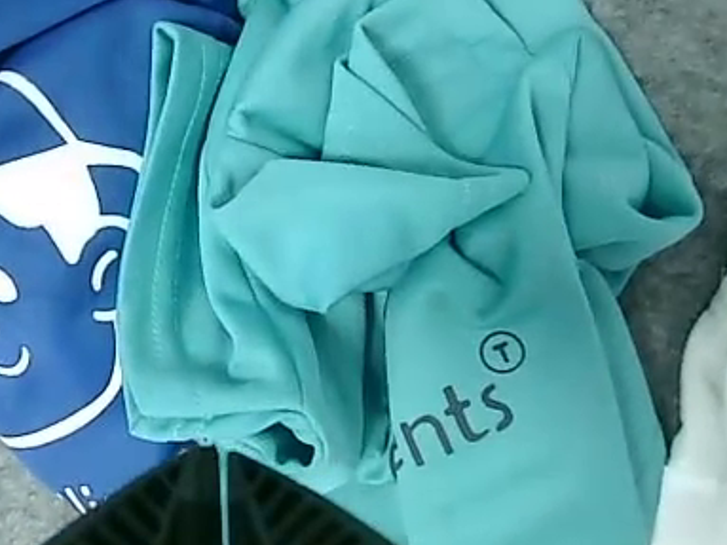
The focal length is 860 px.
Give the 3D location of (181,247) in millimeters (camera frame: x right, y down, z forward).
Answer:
(-49, -7, 227)

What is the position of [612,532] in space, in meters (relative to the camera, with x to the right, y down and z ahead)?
(0.067, 0.070, 0.236)

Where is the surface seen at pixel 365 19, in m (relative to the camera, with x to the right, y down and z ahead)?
(0.000, -0.064, 0.225)

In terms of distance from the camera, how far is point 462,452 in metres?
0.232

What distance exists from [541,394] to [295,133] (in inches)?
3.66

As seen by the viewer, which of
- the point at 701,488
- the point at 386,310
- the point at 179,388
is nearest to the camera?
the point at 179,388

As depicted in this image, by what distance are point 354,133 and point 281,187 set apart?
23 mm

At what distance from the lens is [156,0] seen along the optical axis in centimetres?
22.4

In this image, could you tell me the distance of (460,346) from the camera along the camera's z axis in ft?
0.748

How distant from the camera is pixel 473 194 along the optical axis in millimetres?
215

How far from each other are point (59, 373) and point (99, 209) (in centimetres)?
5.1

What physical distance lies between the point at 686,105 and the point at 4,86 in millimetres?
191

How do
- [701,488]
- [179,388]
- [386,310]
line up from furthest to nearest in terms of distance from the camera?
[701,488] → [386,310] → [179,388]

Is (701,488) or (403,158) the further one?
(701,488)

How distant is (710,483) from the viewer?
10.10 inches

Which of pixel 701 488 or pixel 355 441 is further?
pixel 701 488

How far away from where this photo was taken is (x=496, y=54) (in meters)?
0.243

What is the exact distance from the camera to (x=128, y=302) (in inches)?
8.66

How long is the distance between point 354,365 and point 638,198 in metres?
0.087

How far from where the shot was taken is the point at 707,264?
0.875 ft

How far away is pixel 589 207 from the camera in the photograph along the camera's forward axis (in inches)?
8.93

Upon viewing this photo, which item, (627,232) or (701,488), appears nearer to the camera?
(627,232)

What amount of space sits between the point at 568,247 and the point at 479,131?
4.2cm
